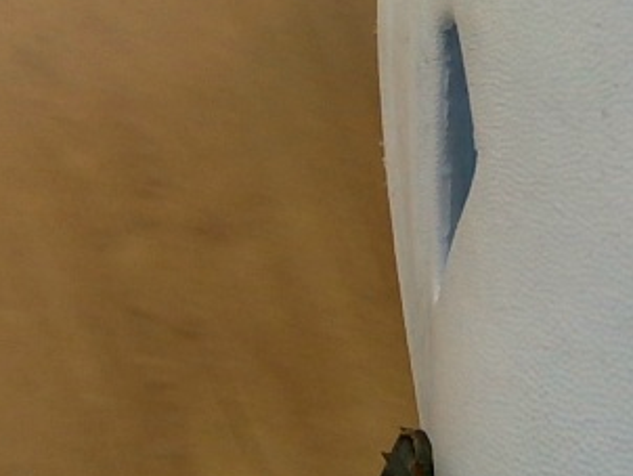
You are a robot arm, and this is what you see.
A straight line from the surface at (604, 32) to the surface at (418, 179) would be 29 millimeters long.
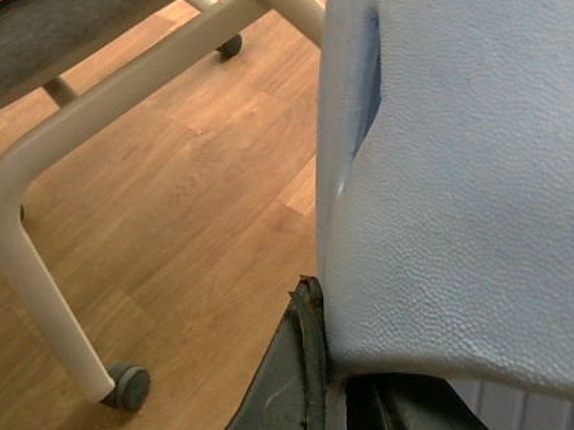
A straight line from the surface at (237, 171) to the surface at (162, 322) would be 272 millimeters long.
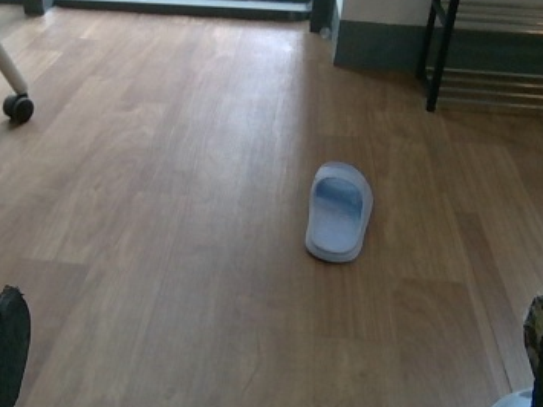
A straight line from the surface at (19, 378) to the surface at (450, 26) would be 1310 millimeters long.
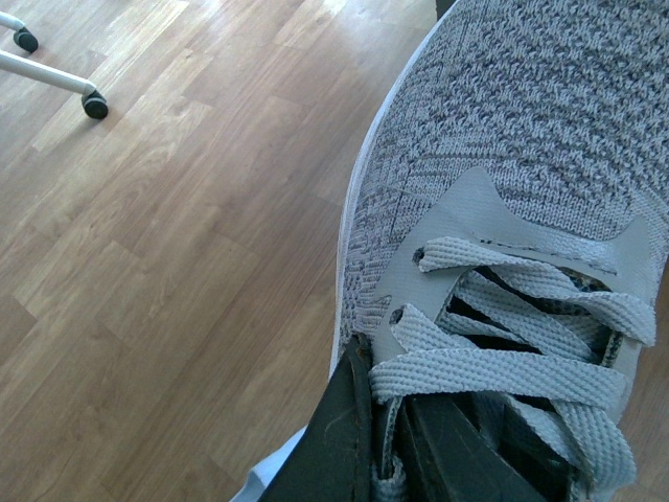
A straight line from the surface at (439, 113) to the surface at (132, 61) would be 1174 millimeters long.
